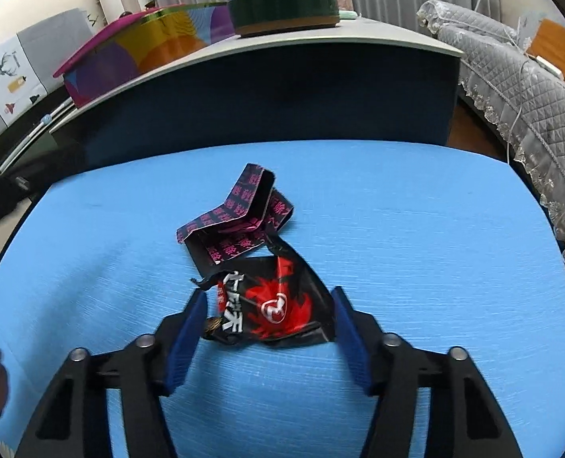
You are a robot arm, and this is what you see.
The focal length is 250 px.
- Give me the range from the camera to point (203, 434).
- Around 8.6 centimetres
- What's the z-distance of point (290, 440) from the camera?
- Around 8.2 centimetres
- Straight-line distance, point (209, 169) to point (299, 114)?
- Around 10.0 centimetres
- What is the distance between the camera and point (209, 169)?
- Around 22.1 centimetres
